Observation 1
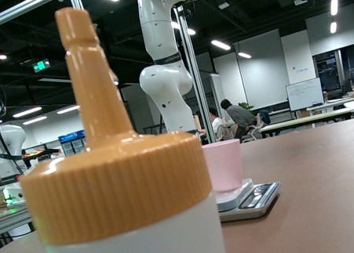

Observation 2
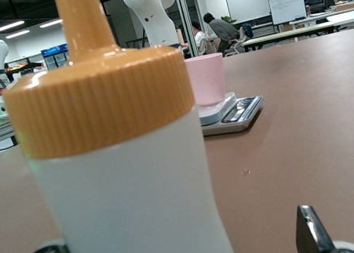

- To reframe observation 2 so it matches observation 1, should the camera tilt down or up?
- up
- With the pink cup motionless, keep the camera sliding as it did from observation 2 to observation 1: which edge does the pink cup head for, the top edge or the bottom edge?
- the bottom edge
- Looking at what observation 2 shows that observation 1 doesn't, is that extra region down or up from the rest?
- down
